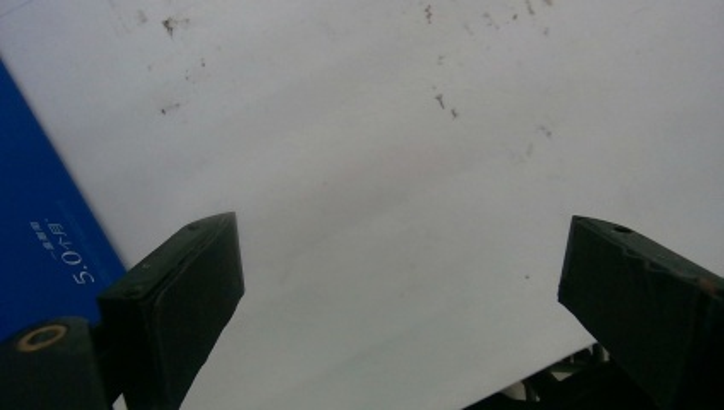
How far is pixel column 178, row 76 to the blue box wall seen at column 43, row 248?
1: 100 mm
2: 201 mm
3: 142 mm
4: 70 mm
1
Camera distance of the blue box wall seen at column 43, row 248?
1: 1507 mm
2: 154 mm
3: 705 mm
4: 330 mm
2
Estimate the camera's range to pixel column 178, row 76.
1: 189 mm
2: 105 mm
1
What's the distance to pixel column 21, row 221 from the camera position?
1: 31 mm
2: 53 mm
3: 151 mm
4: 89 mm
3
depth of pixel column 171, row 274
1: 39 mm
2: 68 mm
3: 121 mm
2
